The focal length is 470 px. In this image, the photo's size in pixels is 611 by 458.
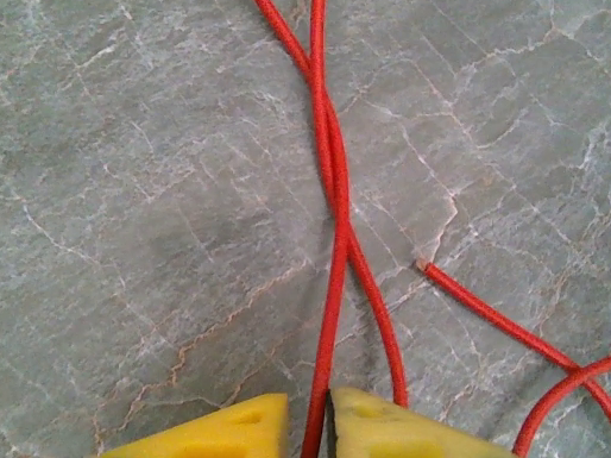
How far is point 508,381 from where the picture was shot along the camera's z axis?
0.393 ft

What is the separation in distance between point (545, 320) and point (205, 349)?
88 mm

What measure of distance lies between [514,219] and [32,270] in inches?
4.64

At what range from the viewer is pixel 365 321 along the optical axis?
114 mm

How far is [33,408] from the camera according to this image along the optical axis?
100 mm

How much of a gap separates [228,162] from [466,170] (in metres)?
0.06

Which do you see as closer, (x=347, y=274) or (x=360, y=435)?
(x=360, y=435)

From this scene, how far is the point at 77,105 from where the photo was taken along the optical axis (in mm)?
106

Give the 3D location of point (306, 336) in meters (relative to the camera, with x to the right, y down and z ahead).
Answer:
(0.000, 0.026, 0.111)

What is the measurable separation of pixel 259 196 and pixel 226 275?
2.0 centimetres

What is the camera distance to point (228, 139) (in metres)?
0.11

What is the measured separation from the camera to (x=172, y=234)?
0.11m

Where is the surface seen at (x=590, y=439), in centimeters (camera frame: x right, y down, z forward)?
(7.6, 5.6, 12.3)

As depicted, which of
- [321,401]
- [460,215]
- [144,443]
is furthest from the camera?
[460,215]

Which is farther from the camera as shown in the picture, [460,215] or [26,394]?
[460,215]

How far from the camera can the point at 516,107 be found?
12.6cm

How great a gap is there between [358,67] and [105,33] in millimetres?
61

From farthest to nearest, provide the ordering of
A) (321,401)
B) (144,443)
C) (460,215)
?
1. (460,215)
2. (321,401)
3. (144,443)

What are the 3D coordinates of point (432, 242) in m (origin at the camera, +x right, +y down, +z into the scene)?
(0.032, 0.003, 0.119)

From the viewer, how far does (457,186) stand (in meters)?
0.12

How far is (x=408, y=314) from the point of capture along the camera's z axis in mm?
116

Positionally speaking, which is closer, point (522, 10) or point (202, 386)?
point (202, 386)

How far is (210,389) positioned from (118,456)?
0.136 ft
